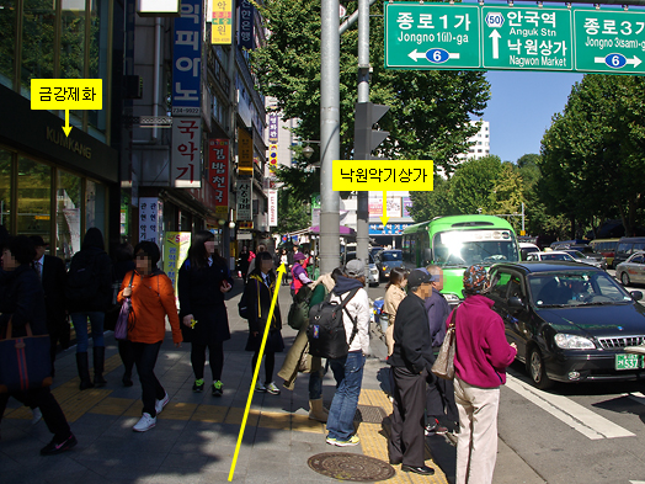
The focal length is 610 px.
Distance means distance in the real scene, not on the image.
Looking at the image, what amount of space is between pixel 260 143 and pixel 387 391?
46.6m

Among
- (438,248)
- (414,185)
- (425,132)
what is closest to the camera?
(414,185)

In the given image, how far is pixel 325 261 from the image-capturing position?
7.39m

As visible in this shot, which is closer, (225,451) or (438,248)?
(225,451)

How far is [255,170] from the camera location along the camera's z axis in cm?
4880

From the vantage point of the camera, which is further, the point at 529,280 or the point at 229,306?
the point at 229,306

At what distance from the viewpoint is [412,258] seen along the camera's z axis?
907 inches

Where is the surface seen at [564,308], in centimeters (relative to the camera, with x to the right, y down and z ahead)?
(333, 91, 819)

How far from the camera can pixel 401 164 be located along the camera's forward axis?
782 centimetres

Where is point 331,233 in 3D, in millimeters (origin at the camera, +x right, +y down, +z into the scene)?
(118, -108, 7514)

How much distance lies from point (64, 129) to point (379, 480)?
864 centimetres

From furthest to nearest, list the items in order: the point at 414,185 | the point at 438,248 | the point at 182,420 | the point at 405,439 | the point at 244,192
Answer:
the point at 244,192
the point at 438,248
the point at 414,185
the point at 182,420
the point at 405,439

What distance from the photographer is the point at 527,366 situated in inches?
327

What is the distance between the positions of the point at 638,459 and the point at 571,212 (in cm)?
5442

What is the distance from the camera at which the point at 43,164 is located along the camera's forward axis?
1051cm

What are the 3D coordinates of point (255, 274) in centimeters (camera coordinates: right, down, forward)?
(-80, 38, 731)

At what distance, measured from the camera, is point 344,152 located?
25.3 m

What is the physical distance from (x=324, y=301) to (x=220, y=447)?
1566 millimetres

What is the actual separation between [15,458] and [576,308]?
6.75 meters

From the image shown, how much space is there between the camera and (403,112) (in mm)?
23388

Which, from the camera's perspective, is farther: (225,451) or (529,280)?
(529,280)

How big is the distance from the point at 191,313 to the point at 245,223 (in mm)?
35038

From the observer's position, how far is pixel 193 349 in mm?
6968
